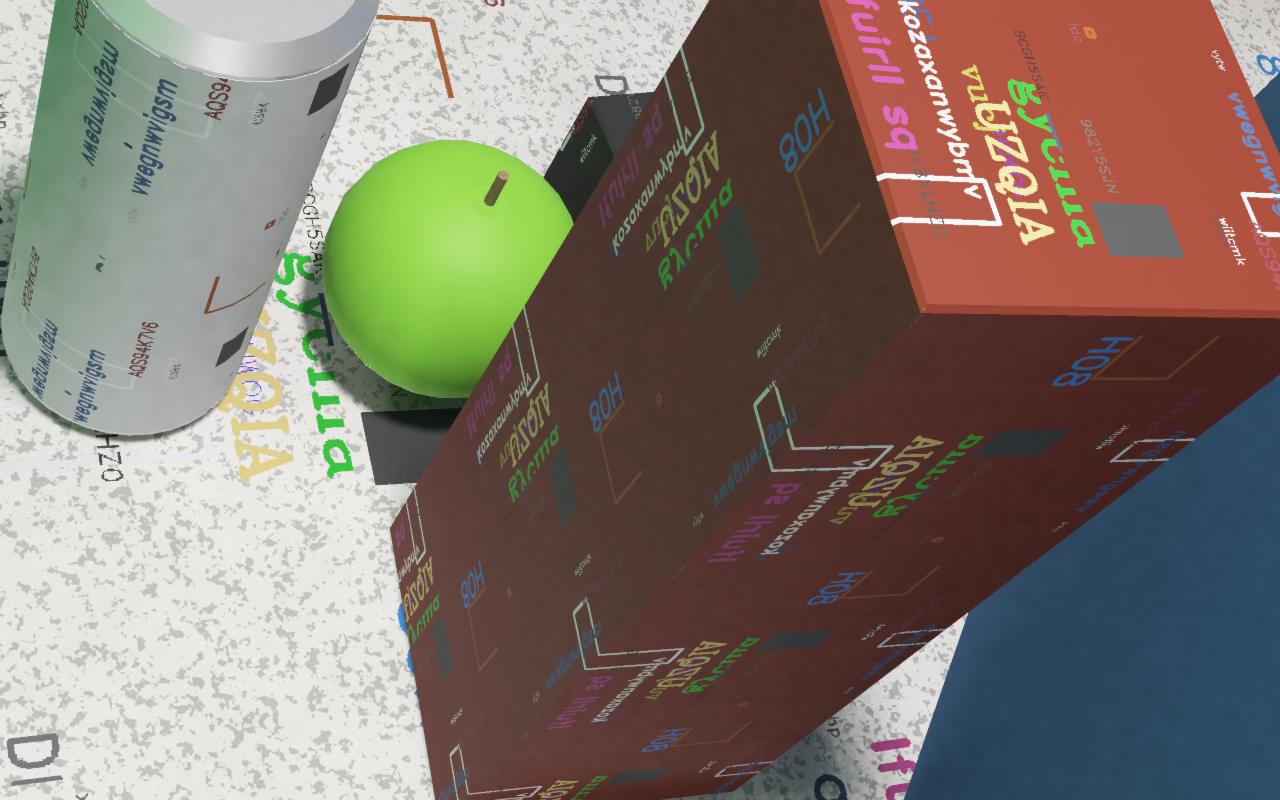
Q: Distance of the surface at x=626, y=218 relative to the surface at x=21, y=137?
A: Just about 0.20 m.
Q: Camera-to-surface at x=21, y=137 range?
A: Roughly 0.43 m from the viewpoint.
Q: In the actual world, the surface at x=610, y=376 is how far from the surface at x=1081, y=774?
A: About 0.13 m.
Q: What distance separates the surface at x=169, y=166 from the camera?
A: Maybe 0.32 m.
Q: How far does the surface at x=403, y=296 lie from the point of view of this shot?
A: 0.40 m or so.
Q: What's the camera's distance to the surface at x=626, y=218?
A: Close to 0.30 m.
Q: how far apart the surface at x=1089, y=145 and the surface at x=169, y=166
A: My estimate is 0.16 m.
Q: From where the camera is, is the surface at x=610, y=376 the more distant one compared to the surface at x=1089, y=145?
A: yes
